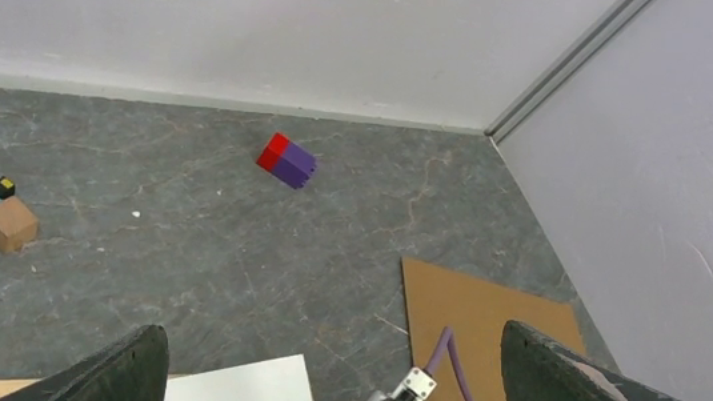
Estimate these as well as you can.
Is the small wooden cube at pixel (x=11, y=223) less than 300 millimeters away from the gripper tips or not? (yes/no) no
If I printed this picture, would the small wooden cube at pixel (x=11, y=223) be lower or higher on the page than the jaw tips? higher
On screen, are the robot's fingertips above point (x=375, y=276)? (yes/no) no
